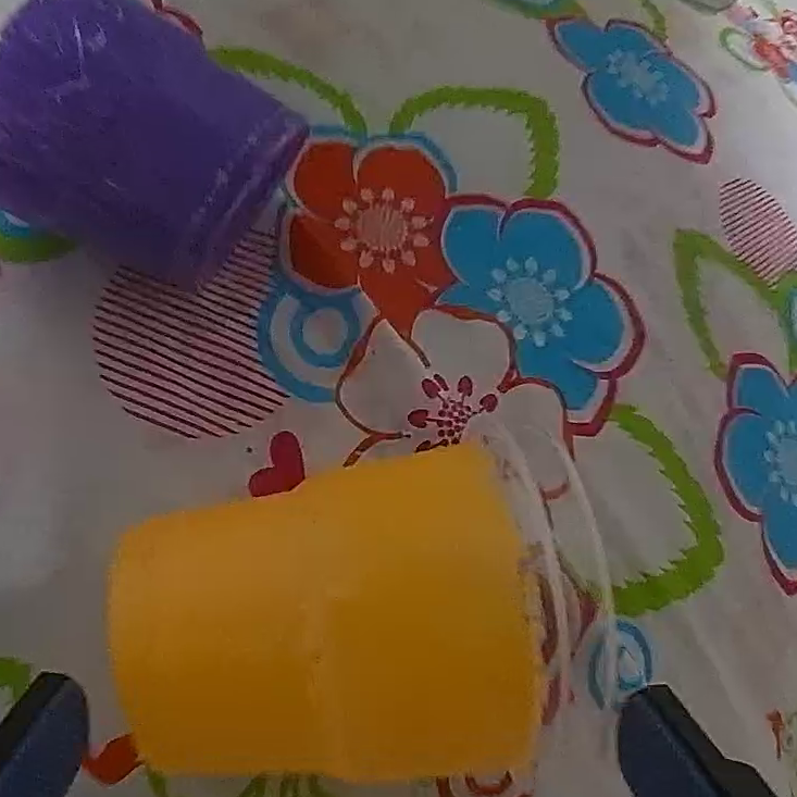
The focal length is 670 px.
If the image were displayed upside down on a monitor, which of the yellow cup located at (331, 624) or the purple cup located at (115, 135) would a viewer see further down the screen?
The purple cup.
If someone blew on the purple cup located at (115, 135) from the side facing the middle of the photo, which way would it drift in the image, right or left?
Left.
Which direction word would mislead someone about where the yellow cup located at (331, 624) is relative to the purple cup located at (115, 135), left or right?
Left.
